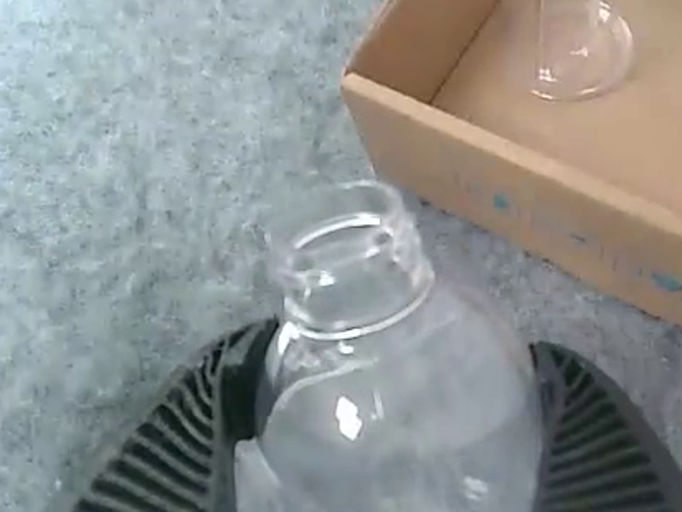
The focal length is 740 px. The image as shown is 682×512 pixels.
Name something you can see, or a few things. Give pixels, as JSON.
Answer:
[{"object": "uncapped bottle", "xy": [377, 413]}, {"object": "cardboard box", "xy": [595, 240]}]

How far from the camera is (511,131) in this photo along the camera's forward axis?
25.1cm

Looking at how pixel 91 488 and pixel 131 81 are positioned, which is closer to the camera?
pixel 91 488

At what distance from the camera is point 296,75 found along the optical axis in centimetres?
28.9

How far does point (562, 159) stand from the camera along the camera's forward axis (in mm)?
242

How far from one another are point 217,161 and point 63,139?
2.69 inches

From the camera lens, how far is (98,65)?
1.039ft

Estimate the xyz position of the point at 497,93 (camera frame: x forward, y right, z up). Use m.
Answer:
(0.260, 0.056, 0.058)

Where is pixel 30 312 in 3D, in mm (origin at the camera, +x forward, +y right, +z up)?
(267, -106, -19)

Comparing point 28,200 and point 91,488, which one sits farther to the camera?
point 28,200

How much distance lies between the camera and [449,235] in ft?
0.807

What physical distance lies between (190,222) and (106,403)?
6.7 cm

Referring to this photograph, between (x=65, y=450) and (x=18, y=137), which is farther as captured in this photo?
(x=18, y=137)

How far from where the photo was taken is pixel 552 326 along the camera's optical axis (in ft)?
0.733

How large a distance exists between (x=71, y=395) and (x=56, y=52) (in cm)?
15.8

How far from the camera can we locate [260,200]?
265 mm

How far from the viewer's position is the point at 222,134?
283 millimetres
